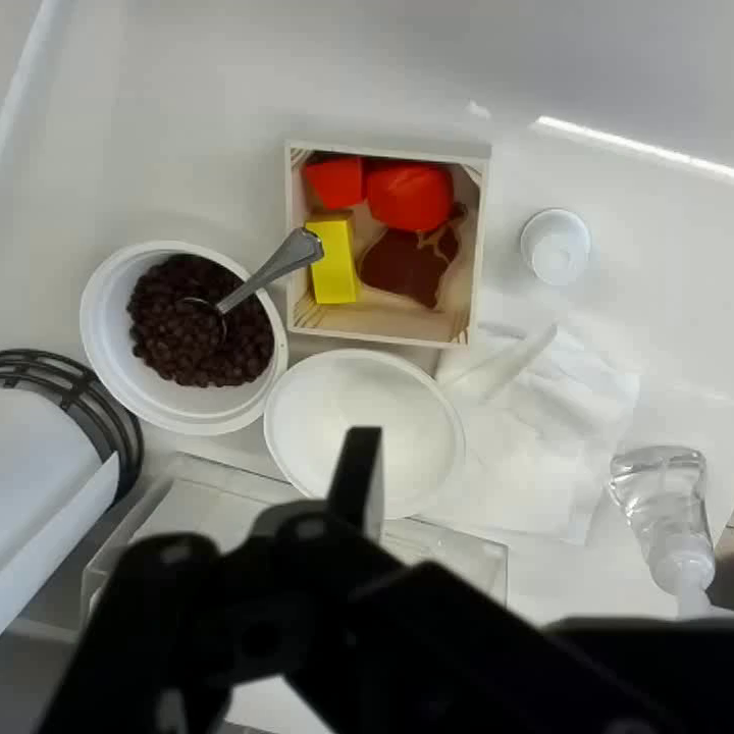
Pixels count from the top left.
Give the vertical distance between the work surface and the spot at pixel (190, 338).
2.1 centimeters
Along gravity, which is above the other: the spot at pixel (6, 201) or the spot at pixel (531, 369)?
the spot at pixel (531, 369)
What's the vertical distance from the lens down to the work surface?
53.2 centimeters
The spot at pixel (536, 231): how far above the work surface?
1.7 centimeters
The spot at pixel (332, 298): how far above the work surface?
3.2 centimeters
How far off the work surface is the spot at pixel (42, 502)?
11.1 centimeters
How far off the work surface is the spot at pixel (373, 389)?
3.3 centimeters
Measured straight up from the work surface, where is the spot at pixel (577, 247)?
2.0 centimeters
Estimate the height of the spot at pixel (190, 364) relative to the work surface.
2.1 centimeters
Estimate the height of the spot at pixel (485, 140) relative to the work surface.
0.0 centimeters
